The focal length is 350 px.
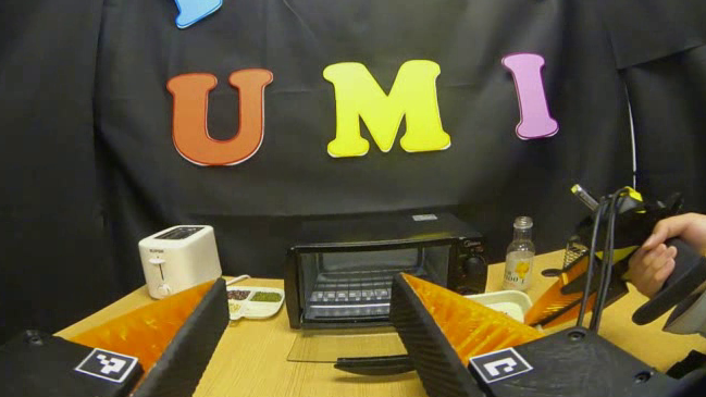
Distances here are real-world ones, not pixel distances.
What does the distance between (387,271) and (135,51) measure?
0.957m

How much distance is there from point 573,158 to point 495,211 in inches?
12.96

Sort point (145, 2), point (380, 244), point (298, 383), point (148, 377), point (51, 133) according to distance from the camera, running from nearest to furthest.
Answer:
point (148, 377) → point (298, 383) → point (380, 244) → point (51, 133) → point (145, 2)

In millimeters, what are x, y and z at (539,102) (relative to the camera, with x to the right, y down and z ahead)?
(552, -284, 874)

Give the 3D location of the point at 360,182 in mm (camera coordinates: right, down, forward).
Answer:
(20, -47, 889)

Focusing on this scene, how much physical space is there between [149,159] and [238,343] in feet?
2.054

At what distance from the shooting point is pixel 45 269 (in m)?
0.607

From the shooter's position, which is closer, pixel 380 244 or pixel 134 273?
pixel 380 244

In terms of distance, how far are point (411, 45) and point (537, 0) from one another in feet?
1.655

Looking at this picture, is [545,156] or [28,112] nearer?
[28,112]

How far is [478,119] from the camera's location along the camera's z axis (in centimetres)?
88.4

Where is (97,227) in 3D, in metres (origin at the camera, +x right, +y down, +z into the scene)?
(-0.704, 0.133, 0.786)

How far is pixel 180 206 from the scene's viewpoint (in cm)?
87.1

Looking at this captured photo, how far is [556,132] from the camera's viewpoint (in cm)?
89.3

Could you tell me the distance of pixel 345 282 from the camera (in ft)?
2.296

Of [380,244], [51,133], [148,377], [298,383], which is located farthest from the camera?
[51,133]

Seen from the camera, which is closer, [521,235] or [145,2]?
[521,235]

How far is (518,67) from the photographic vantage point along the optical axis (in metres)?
0.864

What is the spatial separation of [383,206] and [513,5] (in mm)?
809

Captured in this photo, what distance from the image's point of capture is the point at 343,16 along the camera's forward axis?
858 mm

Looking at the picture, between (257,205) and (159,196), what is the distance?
0.934 ft

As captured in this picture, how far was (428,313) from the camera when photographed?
11.8 centimetres

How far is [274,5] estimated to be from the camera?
837mm
